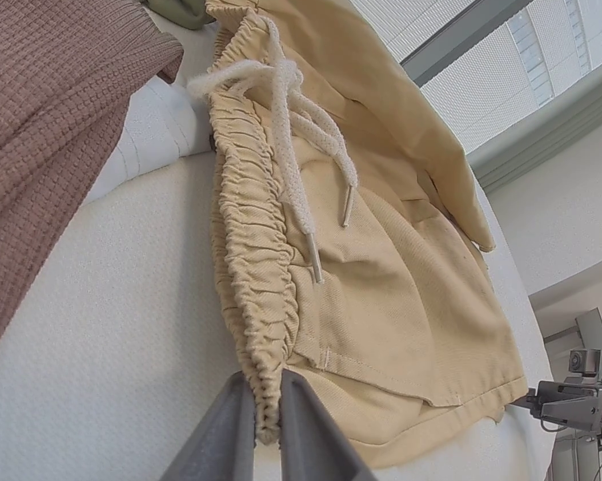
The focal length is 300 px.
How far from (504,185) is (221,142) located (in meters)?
2.335

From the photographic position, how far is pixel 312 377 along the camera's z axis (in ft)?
0.322

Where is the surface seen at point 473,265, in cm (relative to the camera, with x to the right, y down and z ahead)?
(14.9, 2.2, 24.1)

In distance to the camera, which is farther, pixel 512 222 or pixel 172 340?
pixel 512 222

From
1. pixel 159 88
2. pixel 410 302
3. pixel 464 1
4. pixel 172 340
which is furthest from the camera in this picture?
pixel 464 1

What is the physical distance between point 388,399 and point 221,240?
0.322 feet

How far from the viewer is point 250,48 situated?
0.115 metres

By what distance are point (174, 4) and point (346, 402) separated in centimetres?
24.1

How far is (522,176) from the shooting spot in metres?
1.814

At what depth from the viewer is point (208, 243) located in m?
0.107

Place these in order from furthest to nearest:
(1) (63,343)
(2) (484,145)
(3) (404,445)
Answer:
(2) (484,145), (3) (404,445), (1) (63,343)

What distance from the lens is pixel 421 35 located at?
3.897 feet

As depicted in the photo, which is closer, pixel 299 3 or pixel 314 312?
pixel 314 312

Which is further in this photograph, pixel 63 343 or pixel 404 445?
pixel 404 445

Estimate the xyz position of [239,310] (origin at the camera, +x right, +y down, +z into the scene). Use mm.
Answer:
(-18, 21, 88)

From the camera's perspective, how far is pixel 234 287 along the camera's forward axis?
88 mm

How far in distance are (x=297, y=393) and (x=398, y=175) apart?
210 millimetres

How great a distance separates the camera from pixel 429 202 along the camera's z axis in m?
0.272

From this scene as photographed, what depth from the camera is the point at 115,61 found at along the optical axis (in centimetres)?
7.2

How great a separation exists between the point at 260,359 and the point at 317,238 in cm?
5.5

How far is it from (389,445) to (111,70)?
0.596 ft

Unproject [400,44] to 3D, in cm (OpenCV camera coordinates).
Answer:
(50.0, -92.0, 122.6)

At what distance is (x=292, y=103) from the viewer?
0.130 meters
